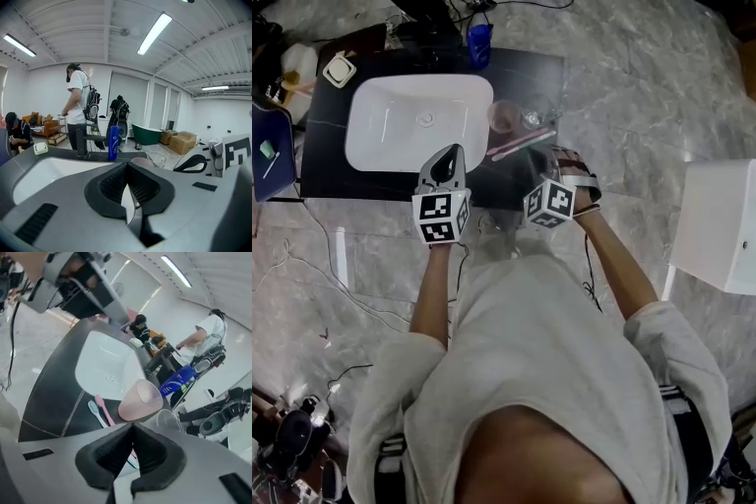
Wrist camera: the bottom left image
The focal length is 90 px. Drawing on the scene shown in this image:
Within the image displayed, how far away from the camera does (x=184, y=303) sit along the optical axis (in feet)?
9.027

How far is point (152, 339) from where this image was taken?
3326 millimetres

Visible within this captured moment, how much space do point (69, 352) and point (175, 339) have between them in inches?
142.91

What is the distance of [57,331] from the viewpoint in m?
1.384

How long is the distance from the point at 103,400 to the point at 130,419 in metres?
0.085

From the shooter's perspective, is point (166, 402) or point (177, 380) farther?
point (166, 402)

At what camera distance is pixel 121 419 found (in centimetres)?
22.4

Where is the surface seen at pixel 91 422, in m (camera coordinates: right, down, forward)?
(-0.074, 0.096, 0.181)

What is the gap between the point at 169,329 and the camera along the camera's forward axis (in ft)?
10.668

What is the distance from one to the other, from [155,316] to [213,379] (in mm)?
3721

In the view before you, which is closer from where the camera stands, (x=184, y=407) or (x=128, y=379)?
(x=128, y=379)

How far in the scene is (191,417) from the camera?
140.2 centimetres

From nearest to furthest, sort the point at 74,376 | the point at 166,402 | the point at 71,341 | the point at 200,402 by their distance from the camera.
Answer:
the point at 74,376
the point at 71,341
the point at 166,402
the point at 200,402

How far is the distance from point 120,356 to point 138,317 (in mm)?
1485

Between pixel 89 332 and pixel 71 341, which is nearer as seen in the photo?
pixel 71 341

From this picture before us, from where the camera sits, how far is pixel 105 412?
0.202m

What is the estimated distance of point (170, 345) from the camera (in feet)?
1.250

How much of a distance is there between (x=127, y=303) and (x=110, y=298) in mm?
4618

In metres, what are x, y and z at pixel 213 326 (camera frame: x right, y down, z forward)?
(0.739, -0.442, 0.512)

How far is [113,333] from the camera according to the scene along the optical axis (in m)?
0.594

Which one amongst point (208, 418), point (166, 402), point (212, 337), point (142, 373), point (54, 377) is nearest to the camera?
point (54, 377)

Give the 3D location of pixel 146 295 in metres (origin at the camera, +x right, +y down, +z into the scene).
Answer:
(0.809, -3.654, 3.104)

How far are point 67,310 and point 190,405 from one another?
229.4 cm
